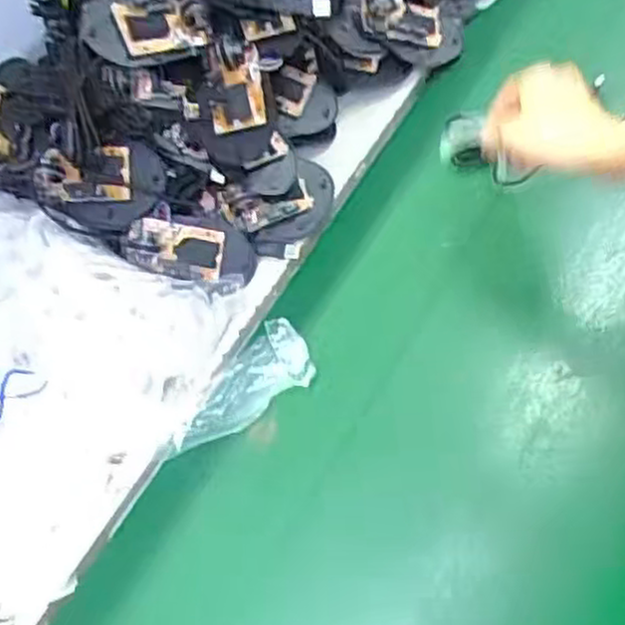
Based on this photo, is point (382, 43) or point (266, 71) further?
point (382, 43)

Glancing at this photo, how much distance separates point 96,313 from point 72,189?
0.340 feet

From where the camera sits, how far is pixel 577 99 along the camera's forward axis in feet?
1.834

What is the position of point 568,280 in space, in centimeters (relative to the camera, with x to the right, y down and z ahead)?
(23.0, -2.9, 67.8)

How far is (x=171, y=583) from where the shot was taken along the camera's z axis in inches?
24.34

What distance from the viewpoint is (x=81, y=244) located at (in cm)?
65.5

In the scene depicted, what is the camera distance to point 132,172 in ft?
2.198

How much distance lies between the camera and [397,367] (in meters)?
0.667

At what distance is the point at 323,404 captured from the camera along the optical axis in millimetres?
666

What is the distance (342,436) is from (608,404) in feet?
0.752

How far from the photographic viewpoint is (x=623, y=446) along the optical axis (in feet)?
2.024

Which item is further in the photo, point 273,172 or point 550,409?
point 273,172

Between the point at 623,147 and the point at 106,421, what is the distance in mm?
453

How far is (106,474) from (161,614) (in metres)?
0.123

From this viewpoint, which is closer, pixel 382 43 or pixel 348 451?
pixel 348 451

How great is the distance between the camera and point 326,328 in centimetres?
67.2

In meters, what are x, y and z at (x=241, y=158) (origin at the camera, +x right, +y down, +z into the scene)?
(-0.059, -0.130, 0.692)

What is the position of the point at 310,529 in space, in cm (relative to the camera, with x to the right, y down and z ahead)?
(-0.2, 18.4, 63.5)

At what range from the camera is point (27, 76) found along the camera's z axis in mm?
683

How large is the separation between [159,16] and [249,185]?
0.152m

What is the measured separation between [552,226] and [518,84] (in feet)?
0.487
